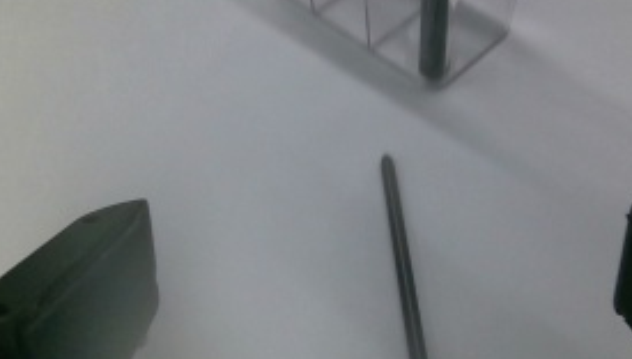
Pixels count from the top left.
Camera distance of the spot at 440,300? A rough figure will do.
Answer:
17 centimetres.
Which is nearer in depth, the spot at 125,185 or the pencil near 405,291?
Answer:
The pencil near 405,291.
Please compute the straight-line distance between the spot at 440,300 and the spot at 125,185. A rough figure will do.
Answer:
14 centimetres.
Is it the spot at 203,247 or the spot at 435,314 that's closer to the camera?
Answer:
The spot at 435,314.
